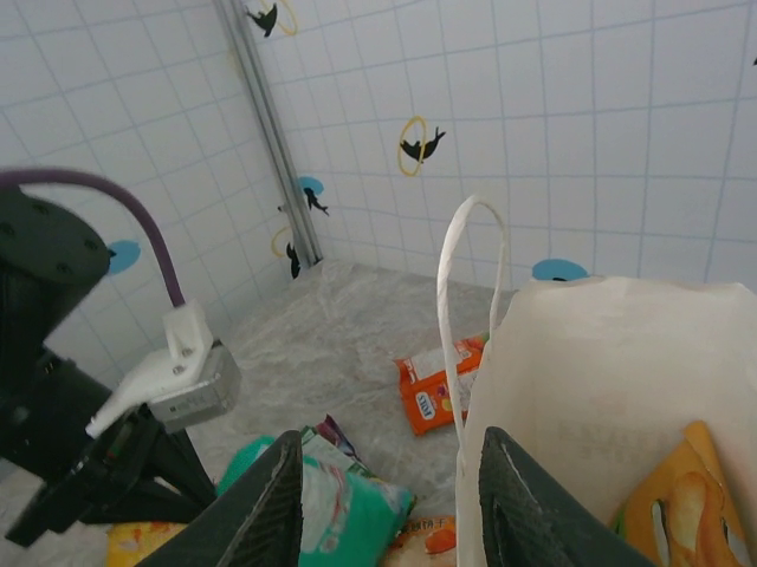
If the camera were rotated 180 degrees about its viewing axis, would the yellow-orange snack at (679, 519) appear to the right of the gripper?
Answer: No
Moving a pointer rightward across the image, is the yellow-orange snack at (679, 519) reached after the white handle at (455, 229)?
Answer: Yes
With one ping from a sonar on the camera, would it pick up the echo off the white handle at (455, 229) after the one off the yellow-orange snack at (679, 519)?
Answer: No
